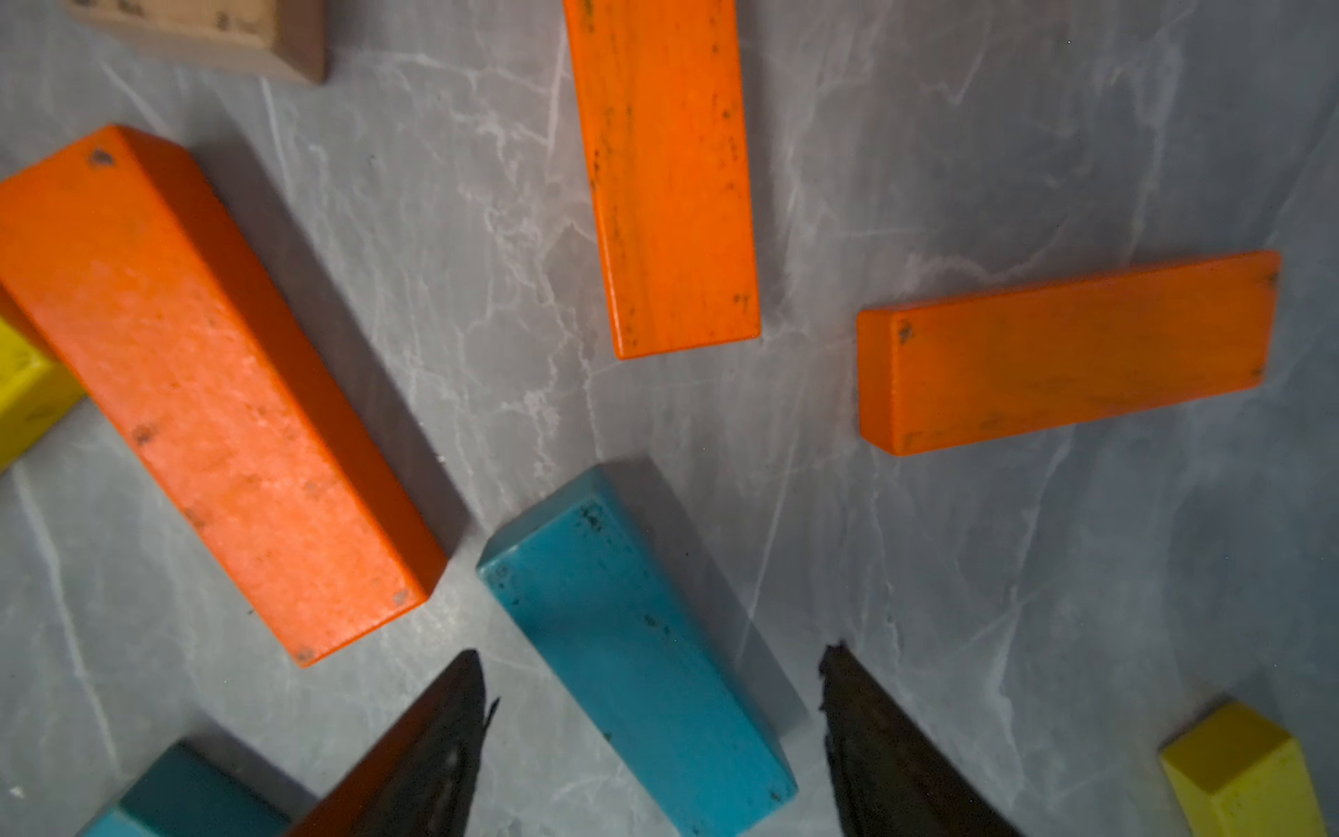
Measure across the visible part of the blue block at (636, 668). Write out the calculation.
True span ≈ 3.0 cm
Edge pixels: (581, 706), (698, 628)
Span in the image = √((698 − 581)² + (706 − 628)²) = 141 px
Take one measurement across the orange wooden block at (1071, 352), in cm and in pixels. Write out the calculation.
True span ≈ 2.9 cm
Edge pixels: (1060, 283), (1082, 420)
Span in the image = √((1082 − 1060)² + (420 − 283)²) = 139 px
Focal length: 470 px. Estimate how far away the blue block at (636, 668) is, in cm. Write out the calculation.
Distance = focal length × true span ÷ span in the image = 470 × 3.0 ÷ 141 = 10.0 cm
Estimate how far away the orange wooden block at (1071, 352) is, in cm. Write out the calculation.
Distance = focal length × true span ÷ span in the image = 470 × 2.9 ÷ 139 = 9.8 cm
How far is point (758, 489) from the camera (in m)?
0.113
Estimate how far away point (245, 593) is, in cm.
8.8
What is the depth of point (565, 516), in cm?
9.3
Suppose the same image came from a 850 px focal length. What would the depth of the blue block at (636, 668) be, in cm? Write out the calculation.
Distance = focal length × true span ÷ span in the image = 850 × 3.0 ÷ 141 = 18.1 cm
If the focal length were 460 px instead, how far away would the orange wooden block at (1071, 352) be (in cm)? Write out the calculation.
Distance = focal length × true span ÷ span in the image = 460 × 2.9 ÷ 139 = 9.6 cm
